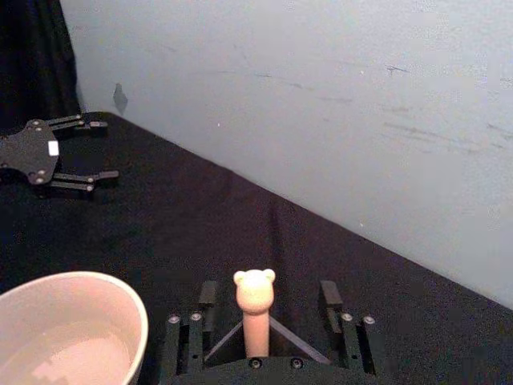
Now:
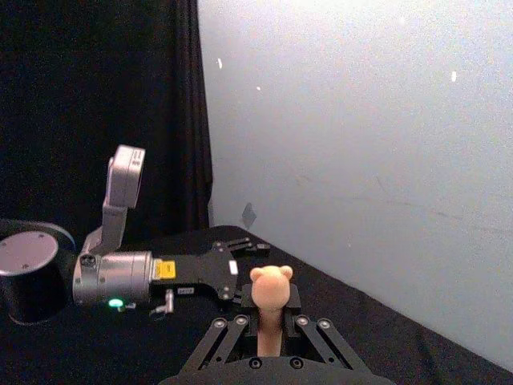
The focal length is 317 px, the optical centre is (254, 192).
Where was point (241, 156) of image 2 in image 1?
[99, 23]
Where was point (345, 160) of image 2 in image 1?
[207, 26]
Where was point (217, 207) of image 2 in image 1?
[86, 90]
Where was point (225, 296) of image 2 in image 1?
[39, 180]
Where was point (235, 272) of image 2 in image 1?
[55, 153]
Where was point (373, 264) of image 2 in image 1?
[239, 142]
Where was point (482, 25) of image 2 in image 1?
out of view
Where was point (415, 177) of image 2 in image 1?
[273, 45]
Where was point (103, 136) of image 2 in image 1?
out of view
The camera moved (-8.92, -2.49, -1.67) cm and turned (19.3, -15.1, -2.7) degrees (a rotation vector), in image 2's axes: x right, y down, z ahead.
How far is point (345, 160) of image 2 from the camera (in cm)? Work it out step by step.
Same point in image 1: (207, 26)
Lens distortion: small
Without the rotation = (207, 26) rotated by (-19.3, 15.1, 2.7) degrees = (297, 146)
Parallax in x = 297 − 345 = -48 px
Pixels from centre = 297 − 254 = 43 px
Depth = (focal length × move right − pixels from centre × move ahead) / parallax = (317 × (-8.92) − 43 × (-1.67)) / (-48) = (-2827.64 − (-71.81)) / (-48) = -2755.83 / (-48) = 57.4 cm
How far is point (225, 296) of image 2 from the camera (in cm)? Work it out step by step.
Same point in image 1: (39, 180)
Lens distortion: small
Without the rotation = (39, 180) rotated by (-19.3, 15.1, 2.7) degrees = (138, 277)
Parallax in x = 138 − 225 = -87 px
Pixels from centre = 138 − 254 = -116 px
Depth = (focal length × move right − pixels from centre × move ahead) / parallax = (317 × (-8.92) − (-116) × (-1.67)) / (-87) = (-2827.64 − 193.72) / (-87) = -3021.36 / (-87) = 34.7 cm
